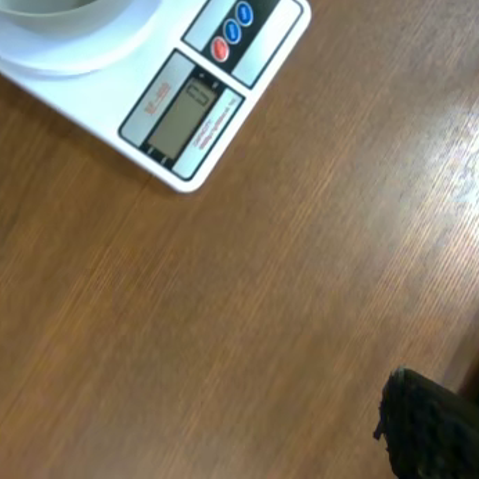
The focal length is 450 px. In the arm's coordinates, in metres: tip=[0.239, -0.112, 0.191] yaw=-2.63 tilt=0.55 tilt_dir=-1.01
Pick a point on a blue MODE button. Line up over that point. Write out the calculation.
Blue MODE button: at (244, 8)
Where the gripper would land: (185, 310)
Error right in the image ≈ 0.037 m
Error up in the image ≈ 0.194 m
Image right, in the arm's axes = (cos(yaw), sin(yaw)) = (cos(-2.63), sin(-2.63)) = (-0.872, -0.490)
Image up, in the arm's axes = (-sin(yaw), cos(yaw)) = (0.490, -0.872)
Move = error right × image right + error up × image up = 0.037 × (-0.872, -0.490) + 0.194 × (0.490, -0.872) = (0.063, -0.187) m
Goal = tip + move = (0.239, -0.112) + (0.063, -0.187) = (0.302, -0.299) m
Length of the move = √(0.063² + (-0.187)²) = 0.197 m
Lined up to begin with (within 0.02 m)? 0.197 ≥ 0.02, so no
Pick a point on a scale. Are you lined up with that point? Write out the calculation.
Scale: at (158, 78)
Where the gripper would land: (185, 310)
Error right in the image ≈ -0.018 m
Error up in the image ≈ 0.145 m
Image right, in the arm's axes = (cos(yaw), sin(yaw)) = (cos(-2.63), sin(-2.63)) = (-0.872, -0.490)
Image up, in the arm's axes = (-sin(yaw), cos(yaw)) = (0.490, -0.872)
Move = error right × image right + error up × image up = -0.018 × (-0.872, -0.490) + 0.145 × (0.490, -0.872) = (0.087, -0.118) m
Goal = tip + move = (0.239, -0.112) + (0.087, -0.118) = (0.326, -0.230) m
Length of the move = √(0.087² + (-0.118)²) = 0.147 m
Lined up (within 0.02 m)? 0.147 ≥ 0.02, so no
